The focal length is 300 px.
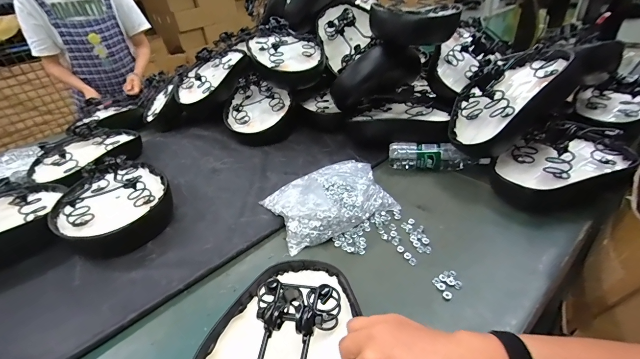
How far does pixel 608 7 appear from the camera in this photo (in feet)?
3.655

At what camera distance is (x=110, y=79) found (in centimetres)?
127.0

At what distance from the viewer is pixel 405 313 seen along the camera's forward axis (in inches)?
18.42

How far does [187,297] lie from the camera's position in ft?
1.718

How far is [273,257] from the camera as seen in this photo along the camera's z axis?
581 millimetres

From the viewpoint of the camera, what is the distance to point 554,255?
0.510 metres

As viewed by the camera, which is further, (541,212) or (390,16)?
(390,16)

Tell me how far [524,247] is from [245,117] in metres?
0.761

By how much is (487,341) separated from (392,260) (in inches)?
10.02

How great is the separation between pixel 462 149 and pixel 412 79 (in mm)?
346

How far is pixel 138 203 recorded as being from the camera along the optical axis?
63.9 cm

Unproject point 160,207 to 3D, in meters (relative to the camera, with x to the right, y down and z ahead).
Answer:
(-0.335, 0.059, 0.640)

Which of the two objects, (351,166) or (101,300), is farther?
(351,166)

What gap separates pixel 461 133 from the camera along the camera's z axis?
2.182 ft

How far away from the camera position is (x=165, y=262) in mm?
579

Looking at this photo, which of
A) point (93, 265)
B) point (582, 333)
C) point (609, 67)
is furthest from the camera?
point (609, 67)

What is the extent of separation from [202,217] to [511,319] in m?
0.593

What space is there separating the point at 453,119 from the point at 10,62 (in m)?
2.209

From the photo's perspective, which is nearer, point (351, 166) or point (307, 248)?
point (307, 248)

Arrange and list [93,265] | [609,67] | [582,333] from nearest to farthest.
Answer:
[582,333] → [93,265] → [609,67]

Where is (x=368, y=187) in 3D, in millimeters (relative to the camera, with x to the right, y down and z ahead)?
(101, 16, 631)

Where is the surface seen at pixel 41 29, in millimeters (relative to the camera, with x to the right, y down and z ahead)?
(-1028, -556, 1125)

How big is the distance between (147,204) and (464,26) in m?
0.920
